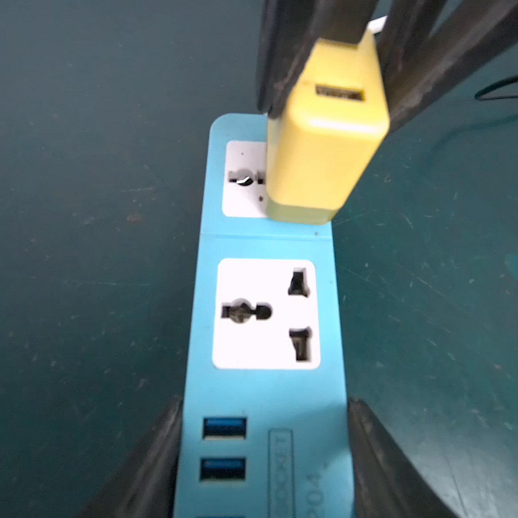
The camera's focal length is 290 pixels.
I can touch the yellow adapter with my fingertips by moving 1.4 centimeters right, 8.2 centimeters up and 0.9 centimeters forward.
I need to move sideways to line up with the light-blue power strip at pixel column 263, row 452, and the move is 0.1 centimeters left.
